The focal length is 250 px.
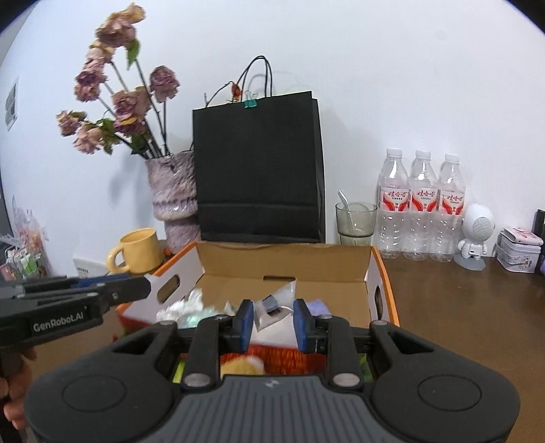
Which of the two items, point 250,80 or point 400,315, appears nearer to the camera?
point 400,315

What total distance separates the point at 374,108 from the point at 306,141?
0.619 feet

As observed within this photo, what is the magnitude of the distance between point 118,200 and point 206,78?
0.52 metres

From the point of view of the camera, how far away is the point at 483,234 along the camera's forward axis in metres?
0.38

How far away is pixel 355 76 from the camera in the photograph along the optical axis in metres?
0.41

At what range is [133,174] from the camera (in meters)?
0.68

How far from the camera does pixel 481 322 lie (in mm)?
278

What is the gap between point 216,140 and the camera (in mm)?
453

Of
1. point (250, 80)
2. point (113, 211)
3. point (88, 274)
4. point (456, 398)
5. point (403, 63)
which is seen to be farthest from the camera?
point (88, 274)

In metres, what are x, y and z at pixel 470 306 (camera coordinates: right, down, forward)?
(0.325, 0.101, 0.315)

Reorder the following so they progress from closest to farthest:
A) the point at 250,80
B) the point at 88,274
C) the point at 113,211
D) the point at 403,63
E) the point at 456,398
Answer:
the point at 456,398 → the point at 403,63 → the point at 250,80 → the point at 113,211 → the point at 88,274

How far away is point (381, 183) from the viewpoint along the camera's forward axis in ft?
1.47

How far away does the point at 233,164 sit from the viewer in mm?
460

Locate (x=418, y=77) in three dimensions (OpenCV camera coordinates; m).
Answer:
(0.294, -0.341, 0.367)

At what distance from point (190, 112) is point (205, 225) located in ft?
0.98

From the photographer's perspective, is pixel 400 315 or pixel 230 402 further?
pixel 400 315

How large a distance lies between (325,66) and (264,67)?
0.13 m

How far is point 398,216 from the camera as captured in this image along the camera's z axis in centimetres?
45.1

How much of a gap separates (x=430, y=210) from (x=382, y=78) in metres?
0.28

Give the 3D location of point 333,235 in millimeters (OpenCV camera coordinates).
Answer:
(136, -23, 562)

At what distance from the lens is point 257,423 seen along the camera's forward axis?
42 millimetres

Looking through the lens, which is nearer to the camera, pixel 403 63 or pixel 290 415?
pixel 290 415

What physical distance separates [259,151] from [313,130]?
10.9 centimetres
